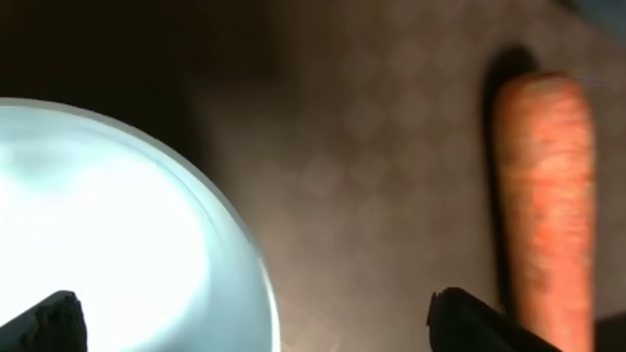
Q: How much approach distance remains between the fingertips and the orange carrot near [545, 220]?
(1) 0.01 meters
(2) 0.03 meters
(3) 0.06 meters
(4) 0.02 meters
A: 3
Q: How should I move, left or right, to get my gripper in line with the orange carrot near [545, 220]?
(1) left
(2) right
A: 2
